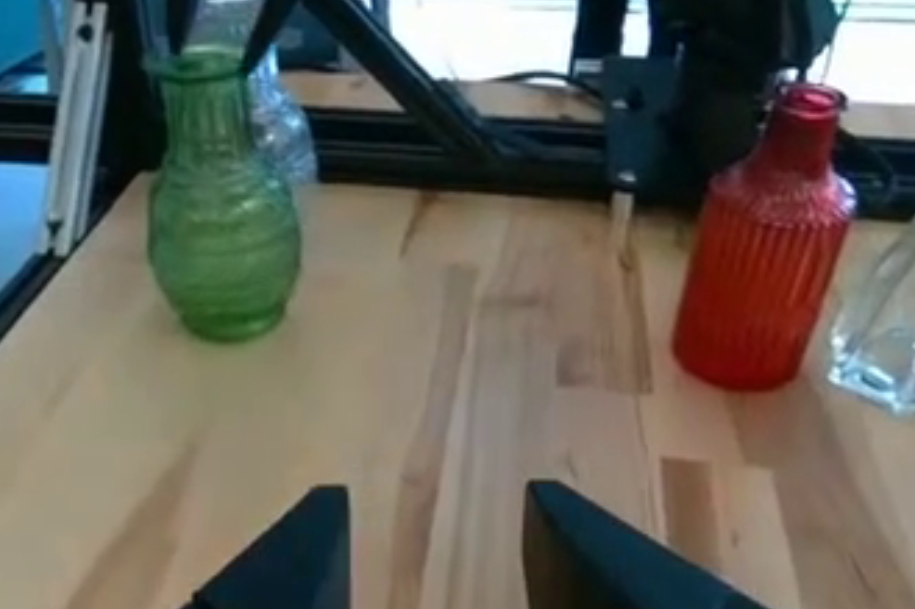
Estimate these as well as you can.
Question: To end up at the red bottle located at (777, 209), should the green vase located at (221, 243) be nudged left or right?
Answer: right

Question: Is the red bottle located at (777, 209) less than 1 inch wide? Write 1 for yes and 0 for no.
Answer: 0

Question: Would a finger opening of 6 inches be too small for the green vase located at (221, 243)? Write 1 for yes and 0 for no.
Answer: 0

